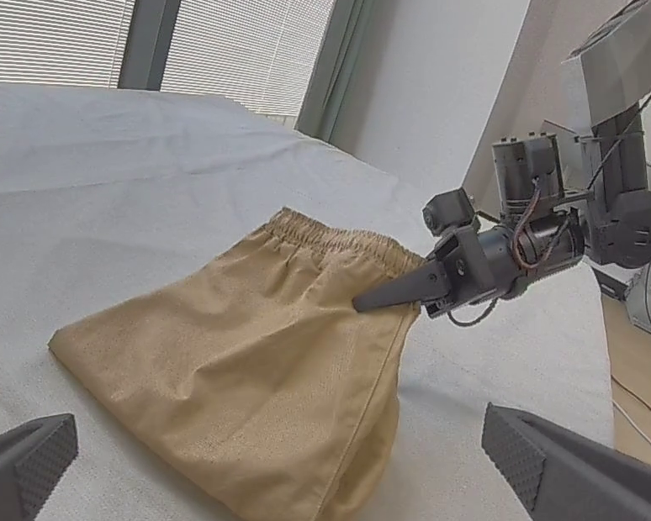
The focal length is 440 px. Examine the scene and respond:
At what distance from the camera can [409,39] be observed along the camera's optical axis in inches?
75.55

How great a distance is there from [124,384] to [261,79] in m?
1.813

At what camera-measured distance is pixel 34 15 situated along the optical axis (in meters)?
0.977

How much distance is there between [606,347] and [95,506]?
0.789 m

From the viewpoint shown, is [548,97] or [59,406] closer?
[59,406]

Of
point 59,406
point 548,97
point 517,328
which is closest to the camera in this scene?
point 59,406

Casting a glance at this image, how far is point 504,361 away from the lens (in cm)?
55.5

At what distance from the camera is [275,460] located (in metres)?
0.267

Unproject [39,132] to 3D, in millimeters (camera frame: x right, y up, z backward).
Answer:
(-541, 233, -691)

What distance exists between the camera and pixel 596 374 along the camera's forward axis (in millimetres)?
607

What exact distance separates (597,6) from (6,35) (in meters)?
2.844

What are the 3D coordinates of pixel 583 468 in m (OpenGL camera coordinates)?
(0.045, -0.037, -0.068)

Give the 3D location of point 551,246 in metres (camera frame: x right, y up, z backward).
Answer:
(0.190, 0.008, -0.349)

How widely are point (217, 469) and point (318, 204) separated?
24.98 inches

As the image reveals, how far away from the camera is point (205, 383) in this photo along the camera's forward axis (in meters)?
0.303

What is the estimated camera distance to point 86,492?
9.34 inches

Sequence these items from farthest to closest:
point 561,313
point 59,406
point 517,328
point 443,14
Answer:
point 443,14 > point 561,313 > point 517,328 > point 59,406

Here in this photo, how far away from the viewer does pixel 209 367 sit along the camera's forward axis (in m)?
0.311

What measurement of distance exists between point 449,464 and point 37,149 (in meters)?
0.744

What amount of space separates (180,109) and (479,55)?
1.402 meters

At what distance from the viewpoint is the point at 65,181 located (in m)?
0.565
